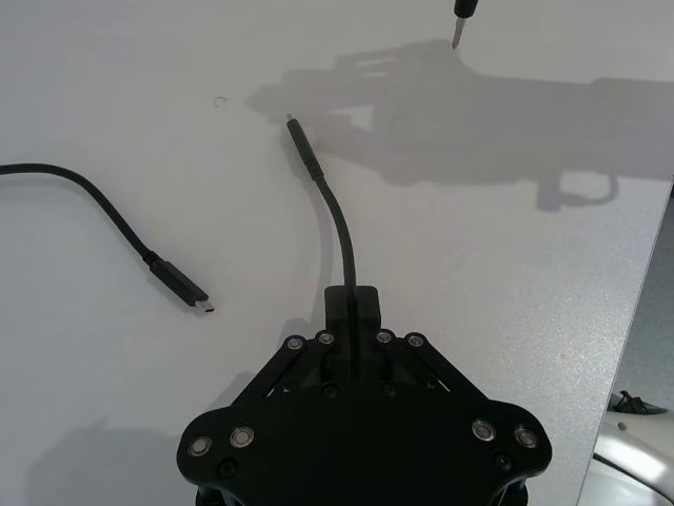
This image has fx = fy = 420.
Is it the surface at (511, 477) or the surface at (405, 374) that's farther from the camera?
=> the surface at (405, 374)
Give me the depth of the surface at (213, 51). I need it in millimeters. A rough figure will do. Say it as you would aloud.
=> two hundred sixty-eight millimetres
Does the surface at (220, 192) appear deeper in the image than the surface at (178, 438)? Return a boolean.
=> true
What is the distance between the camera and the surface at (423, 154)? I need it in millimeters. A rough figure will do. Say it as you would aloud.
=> two hundred twenty-nine millimetres
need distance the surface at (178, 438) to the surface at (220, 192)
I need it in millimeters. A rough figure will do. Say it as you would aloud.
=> one hundred nineteen millimetres
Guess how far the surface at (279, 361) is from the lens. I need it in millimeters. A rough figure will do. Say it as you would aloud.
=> one hundred forty-one millimetres
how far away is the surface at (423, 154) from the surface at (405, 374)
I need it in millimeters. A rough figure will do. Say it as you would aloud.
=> one hundred thirty-four millimetres
